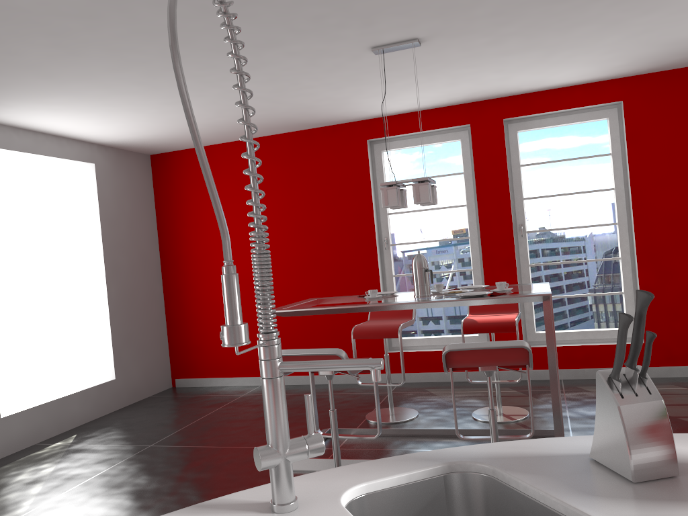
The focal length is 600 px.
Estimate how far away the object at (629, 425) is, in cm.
108.9
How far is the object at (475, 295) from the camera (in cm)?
343.6
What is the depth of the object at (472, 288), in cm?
394.8
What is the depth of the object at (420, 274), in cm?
376.6
